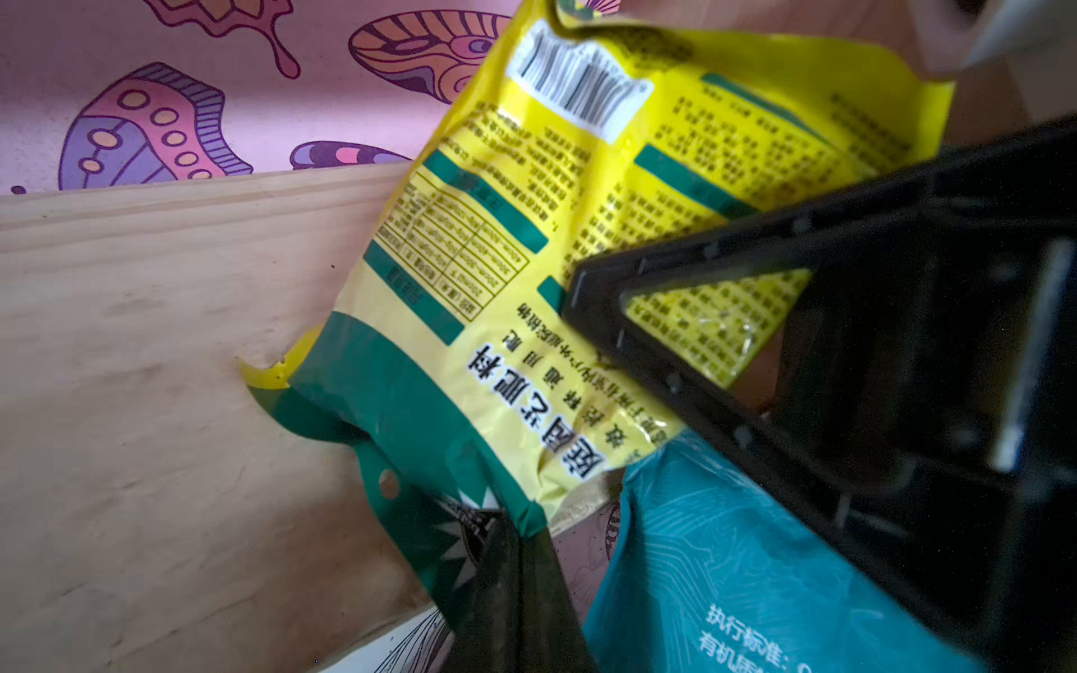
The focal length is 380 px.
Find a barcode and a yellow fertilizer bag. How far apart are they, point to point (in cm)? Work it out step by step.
Barcode: at (570, 73), depth ~ 9.3 cm
Yellow fertilizer bag: at (615, 136), depth ~ 9.0 cm
Difference across the image ~ 1.9 cm
Depth difference = 9.3 - 9.0 = 0.3 cm
Straight-line distance = sqrt(difference across the image**2 + depth difference**2) = sqrt(1.9**2 + 0.3**2) = 1.9 cm
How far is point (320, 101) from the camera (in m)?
0.296
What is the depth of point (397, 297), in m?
0.096
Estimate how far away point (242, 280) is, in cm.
13.7
